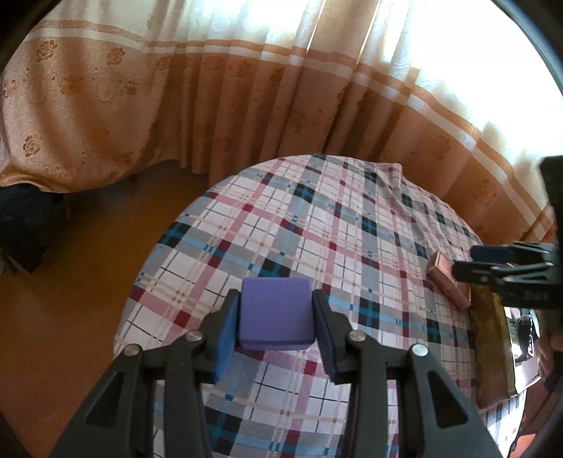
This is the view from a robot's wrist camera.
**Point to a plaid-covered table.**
(317, 229)

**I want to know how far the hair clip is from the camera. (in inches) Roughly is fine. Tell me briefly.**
No hair clip in view, so I can't say.

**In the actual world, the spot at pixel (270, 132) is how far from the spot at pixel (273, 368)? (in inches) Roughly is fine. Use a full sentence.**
The 3D distance between the spot at pixel (270, 132) and the spot at pixel (273, 368) comes to 28 inches.

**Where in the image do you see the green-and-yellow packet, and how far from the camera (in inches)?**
I can't tell, because I don't see any green-and-yellow packet.

